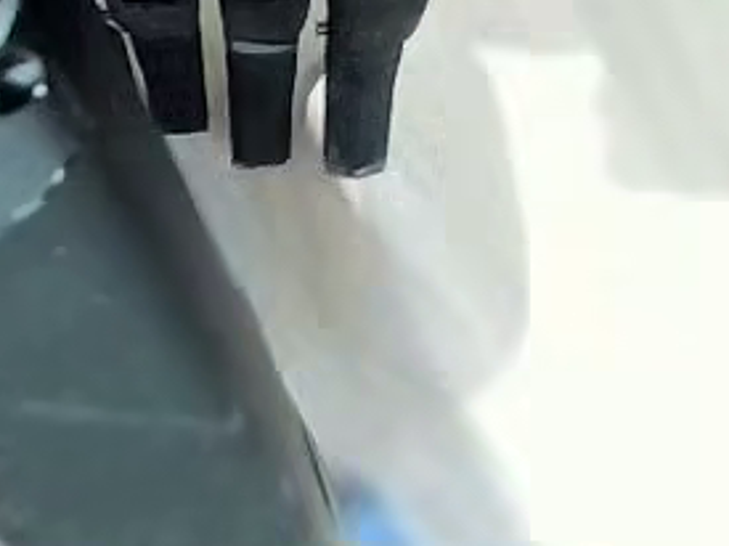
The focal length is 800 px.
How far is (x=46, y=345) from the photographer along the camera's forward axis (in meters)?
0.06

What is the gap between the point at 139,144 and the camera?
2.39 inches

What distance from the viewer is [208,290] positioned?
6.8 cm

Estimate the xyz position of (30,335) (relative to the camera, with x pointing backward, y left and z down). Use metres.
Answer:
(-0.056, 0.024, 0.005)

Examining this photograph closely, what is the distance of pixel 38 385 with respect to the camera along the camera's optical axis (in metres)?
0.06

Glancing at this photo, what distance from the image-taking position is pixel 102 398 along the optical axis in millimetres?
62

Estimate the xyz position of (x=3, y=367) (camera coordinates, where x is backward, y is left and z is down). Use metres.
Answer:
(-0.057, 0.027, 0.007)

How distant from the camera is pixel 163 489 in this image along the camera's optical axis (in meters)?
0.07

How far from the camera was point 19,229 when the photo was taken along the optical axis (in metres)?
0.05

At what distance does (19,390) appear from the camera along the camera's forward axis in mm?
58

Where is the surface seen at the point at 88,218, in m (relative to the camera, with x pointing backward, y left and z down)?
(-0.055, 0.020, -0.004)

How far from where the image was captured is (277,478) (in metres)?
0.08
